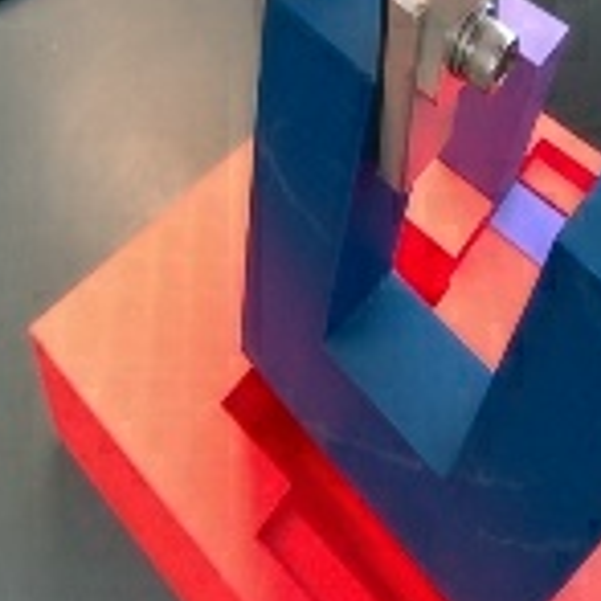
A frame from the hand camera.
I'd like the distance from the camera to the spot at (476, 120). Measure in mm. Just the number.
263
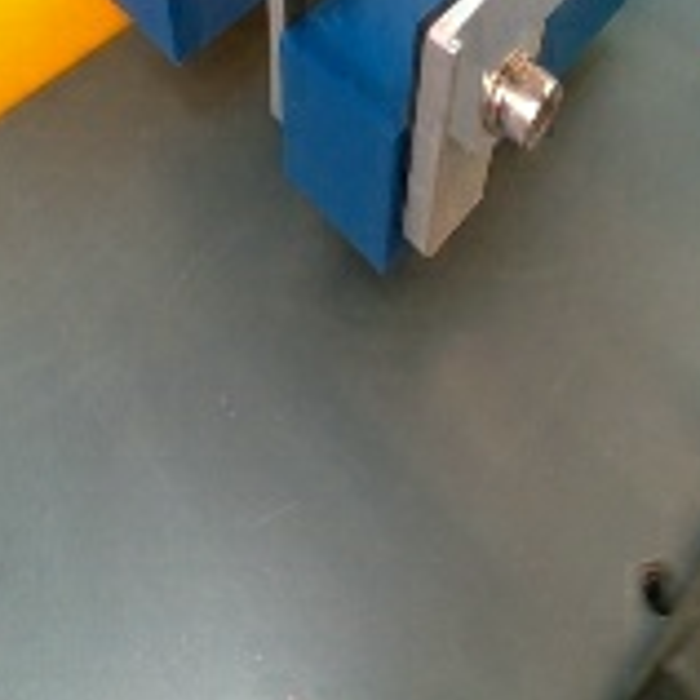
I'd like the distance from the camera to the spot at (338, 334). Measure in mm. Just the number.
155
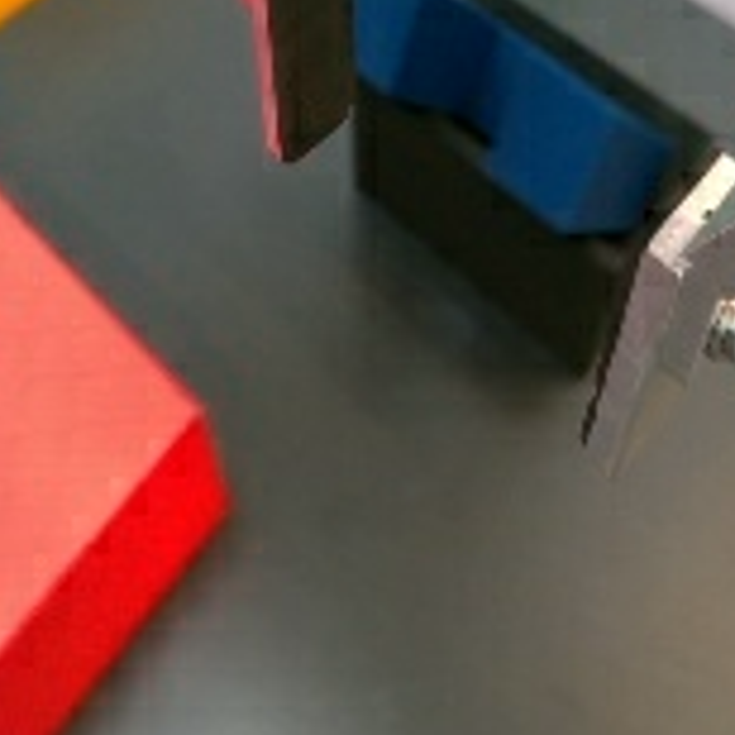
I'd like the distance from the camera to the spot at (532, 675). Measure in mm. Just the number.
238
